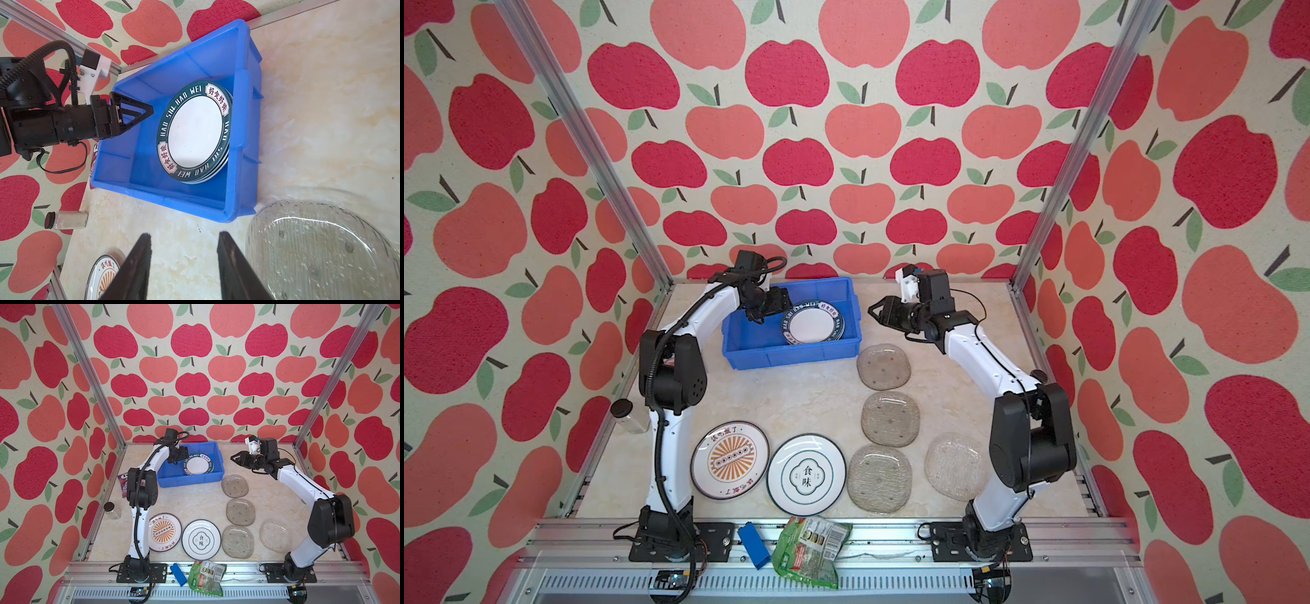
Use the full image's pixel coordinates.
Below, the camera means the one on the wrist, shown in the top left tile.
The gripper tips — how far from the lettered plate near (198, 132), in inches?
around 10.6 in
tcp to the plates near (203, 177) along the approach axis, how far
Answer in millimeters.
around 181 mm
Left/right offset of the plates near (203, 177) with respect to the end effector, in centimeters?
3.5 cm to the right
